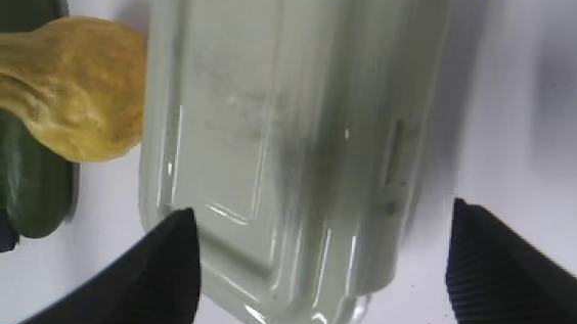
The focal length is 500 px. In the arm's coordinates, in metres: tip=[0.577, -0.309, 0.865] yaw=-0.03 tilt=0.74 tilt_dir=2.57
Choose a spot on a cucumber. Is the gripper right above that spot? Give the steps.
Cucumber: at (35, 175)
Spot straight below the gripper: (366, 225)
Error right in the image: about -0.265 m
Error up in the image: about -0.012 m (measured parallel to the ground, though from here the point appears above the landing spot)
Image right, in the arm's axes = (cos(yaw), sin(yaw)) = (cos(-0.03), sin(-0.03)) = (1.000, -0.030)
Image up, in the arm's axes = (-sin(yaw), cos(yaw)) = (0.030, 1.000)
Move = error right * image right + error up * image up = -0.265 * (1.000, -0.030) + (-0.012) * (0.030, 1.000) = (-0.265, -0.004) m
Target = tip + move = (0.577, -0.309) + (-0.265, -0.004) = (0.312, -0.313) m
Length of the move = sqrt((-0.265)^2 + (-0.004)^2) = 0.265 m
Lined up (within 0.02 m)? 0.265 >= 0.02, so no
